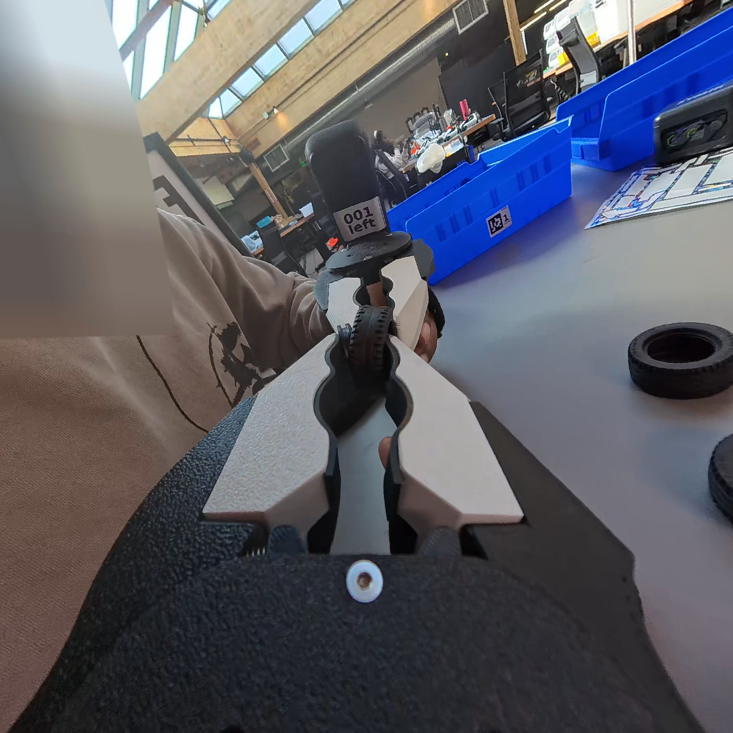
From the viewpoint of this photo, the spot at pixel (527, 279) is 34.8 cm away.
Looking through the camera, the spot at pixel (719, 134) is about 35.4 cm away.
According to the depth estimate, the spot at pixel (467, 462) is 7.4 cm from the camera.
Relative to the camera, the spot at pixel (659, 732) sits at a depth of 3.7 cm.
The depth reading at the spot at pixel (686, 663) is 10.2 cm.
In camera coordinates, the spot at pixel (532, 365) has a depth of 24.2 cm.
